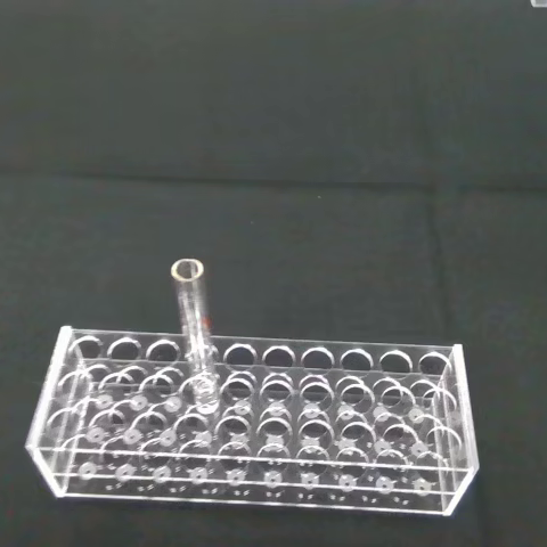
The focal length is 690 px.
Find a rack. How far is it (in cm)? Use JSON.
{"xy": [252, 427], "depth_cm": 45.8}
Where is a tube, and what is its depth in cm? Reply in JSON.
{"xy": [188, 331], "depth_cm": 40.1}
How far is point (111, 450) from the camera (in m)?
0.453
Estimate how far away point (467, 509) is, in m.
0.444
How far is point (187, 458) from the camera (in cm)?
45.2
